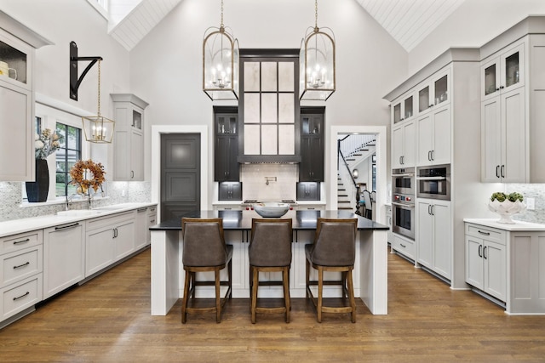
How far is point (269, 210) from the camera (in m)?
3.203
